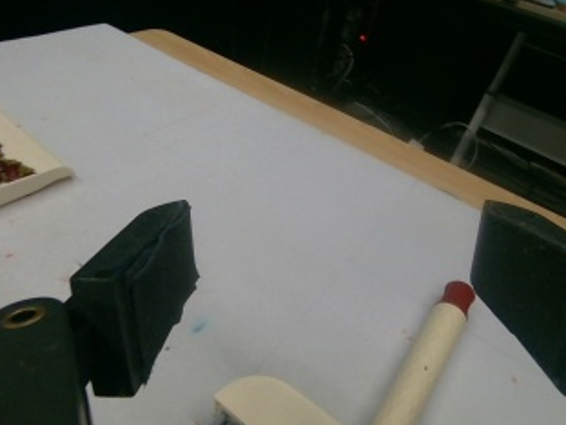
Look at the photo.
3000 millimeters: is point (461, 19) farther than that from the camera? Answer yes or no.
Answer: No.
Looking at this photo, what's the depth of point (334, 124)? [millimetres] A rough figure will do. Leave out the unit.
Answer: 508
Where along the depth axis is point (265, 356), counting from the camera? [millimetres] A rough figure will do. Leave out the unit.
Answer: 242
Which is more close to camera, point (376, 62) or point (510, 267)?
Answer: point (510, 267)
Guess how far point (543, 124) is from the lens. [millimetres] A rough figure will do. Leave out the unit.
Answer: 1421
what depth is point (118, 207) at
[millimetres] A rough figure will do. Leave out the unit.
Answer: 320
